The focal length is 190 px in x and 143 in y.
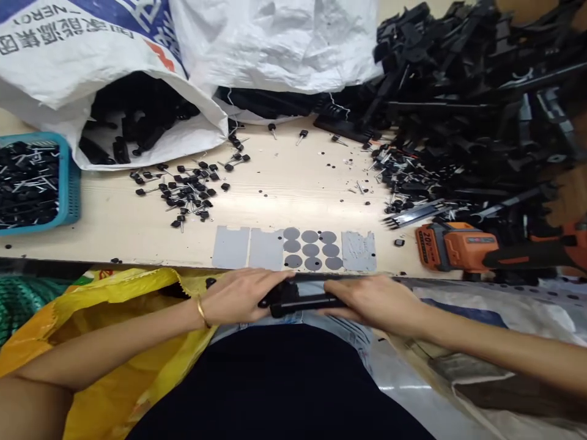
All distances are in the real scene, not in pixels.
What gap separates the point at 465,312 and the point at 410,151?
62.5 centimetres

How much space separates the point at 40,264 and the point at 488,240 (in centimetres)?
117.9

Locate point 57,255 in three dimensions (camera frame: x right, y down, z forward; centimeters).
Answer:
(-47.0, 9.4, 31.0)

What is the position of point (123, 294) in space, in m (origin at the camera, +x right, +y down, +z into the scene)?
(-0.313, 0.180, 0.303)

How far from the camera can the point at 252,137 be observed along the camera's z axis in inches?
16.61

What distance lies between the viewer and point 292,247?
382 mm

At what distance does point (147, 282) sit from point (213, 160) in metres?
0.354

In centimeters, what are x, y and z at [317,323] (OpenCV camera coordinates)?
(3.9, 23.6, 33.7)

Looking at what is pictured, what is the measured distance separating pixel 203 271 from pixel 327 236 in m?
0.294

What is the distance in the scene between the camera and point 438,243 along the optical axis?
38.4 cm

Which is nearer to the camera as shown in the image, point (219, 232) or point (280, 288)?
point (280, 288)

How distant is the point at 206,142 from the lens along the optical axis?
0.374 metres

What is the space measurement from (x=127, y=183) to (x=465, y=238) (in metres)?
0.631

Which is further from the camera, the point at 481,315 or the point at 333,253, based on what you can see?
the point at 481,315

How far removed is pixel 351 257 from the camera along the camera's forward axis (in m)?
0.397

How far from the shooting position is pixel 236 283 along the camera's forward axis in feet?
0.745

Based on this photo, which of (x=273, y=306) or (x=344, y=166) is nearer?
(x=273, y=306)

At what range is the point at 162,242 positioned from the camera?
343 millimetres

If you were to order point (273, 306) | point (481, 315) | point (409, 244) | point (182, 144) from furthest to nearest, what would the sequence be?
point (481, 315), point (409, 244), point (182, 144), point (273, 306)

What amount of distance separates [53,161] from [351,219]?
585 millimetres

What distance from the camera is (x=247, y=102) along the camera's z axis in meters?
0.414

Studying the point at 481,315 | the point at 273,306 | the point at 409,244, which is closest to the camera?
the point at 273,306

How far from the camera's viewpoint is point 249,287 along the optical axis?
0.741 ft
